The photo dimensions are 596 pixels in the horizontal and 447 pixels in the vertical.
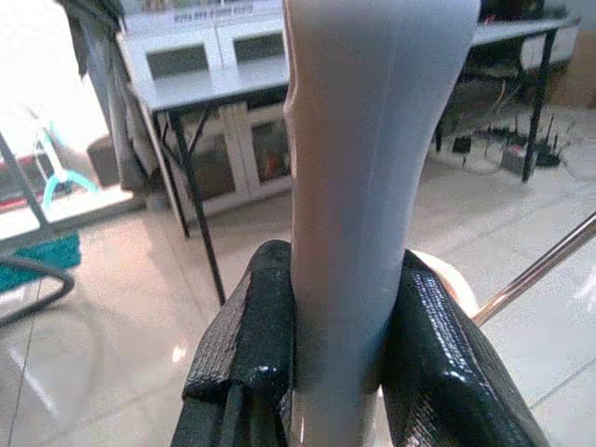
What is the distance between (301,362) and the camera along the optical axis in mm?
75

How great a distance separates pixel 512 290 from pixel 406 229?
0.470m

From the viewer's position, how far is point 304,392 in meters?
0.078

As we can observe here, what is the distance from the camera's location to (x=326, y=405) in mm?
78

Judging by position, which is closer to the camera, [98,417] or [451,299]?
[451,299]

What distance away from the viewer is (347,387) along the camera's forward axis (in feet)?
0.243

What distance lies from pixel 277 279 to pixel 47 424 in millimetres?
1137

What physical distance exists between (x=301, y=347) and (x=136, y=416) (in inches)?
39.66

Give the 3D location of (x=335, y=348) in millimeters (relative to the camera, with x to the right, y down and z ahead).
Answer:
(6, 23, 69)

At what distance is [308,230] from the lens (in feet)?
0.203

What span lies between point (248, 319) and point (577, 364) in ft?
3.553

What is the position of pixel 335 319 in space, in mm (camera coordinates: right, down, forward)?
(6, 17, 66)

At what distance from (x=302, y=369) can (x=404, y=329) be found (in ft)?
0.075

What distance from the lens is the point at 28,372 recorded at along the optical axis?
1.046m

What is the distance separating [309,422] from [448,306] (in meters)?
0.041

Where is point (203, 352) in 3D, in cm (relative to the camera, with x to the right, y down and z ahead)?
(-1.6, 2.0, 6.0)

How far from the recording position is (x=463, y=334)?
0.060 meters

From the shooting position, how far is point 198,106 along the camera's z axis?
2.917 feet

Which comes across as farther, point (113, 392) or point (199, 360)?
point (113, 392)

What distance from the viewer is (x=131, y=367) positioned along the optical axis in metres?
1.014
